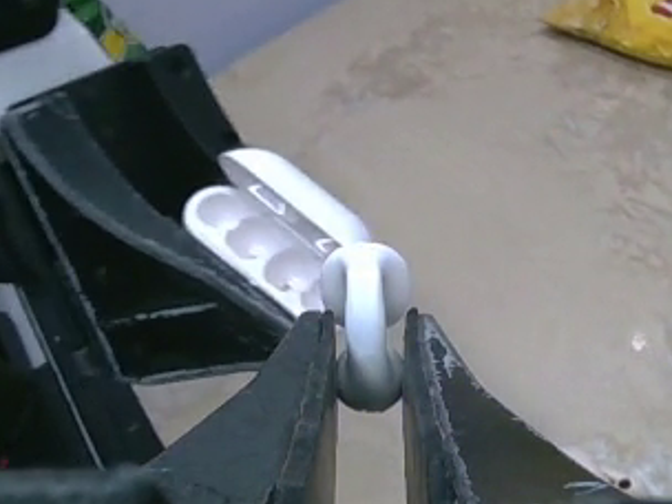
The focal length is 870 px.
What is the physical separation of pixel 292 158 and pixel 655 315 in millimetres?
311

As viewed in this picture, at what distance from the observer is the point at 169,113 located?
0.305m

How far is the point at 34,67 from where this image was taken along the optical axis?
11.90 inches

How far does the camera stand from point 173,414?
542 mm

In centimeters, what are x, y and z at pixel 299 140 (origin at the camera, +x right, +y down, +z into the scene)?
(-2.8, -8.9, 69.5)

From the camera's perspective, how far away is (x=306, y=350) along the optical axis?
4.77 inches

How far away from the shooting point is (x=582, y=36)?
65.9cm

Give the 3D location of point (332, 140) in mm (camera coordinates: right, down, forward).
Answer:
(-2, -88, 683)

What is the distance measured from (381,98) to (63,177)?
0.456 metres

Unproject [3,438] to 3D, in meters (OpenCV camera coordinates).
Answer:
(-0.200, 0.112, 0.536)

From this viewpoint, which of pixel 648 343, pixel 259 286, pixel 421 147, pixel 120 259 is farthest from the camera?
pixel 421 147

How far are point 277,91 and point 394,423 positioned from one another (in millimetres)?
364

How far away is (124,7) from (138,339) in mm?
543

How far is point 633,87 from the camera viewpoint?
617 mm

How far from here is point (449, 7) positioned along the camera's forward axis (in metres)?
0.764

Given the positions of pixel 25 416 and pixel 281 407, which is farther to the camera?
pixel 25 416

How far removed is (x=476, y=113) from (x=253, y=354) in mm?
420

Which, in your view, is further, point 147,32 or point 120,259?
point 147,32

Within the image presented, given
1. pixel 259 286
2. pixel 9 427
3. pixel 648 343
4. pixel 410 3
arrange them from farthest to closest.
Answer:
pixel 410 3 → pixel 9 427 → pixel 648 343 → pixel 259 286

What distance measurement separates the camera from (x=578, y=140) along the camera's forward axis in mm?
598

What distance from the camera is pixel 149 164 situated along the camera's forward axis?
1.024 feet

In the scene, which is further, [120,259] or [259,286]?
[120,259]

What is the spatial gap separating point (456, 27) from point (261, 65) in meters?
0.180
